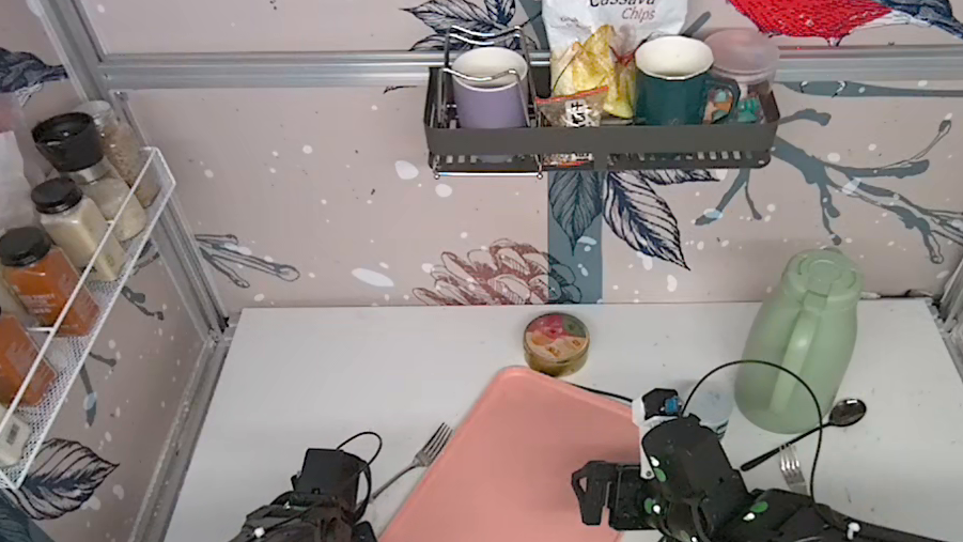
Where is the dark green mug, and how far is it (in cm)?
(677, 80), 80.9 cm
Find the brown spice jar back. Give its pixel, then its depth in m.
(121, 145), 0.863 m
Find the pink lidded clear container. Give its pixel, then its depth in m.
(752, 66), 0.851 m
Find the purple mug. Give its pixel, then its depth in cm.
(490, 87), 82.1 cm
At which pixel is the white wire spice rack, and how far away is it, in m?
(164, 173), 0.935 m
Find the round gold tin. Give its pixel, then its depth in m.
(557, 343), 1.152 m
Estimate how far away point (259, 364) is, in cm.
120.0
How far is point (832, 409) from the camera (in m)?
1.092
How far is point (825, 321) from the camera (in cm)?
93.0
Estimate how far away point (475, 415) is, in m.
1.096
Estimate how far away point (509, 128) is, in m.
0.852
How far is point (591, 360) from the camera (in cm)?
118.0
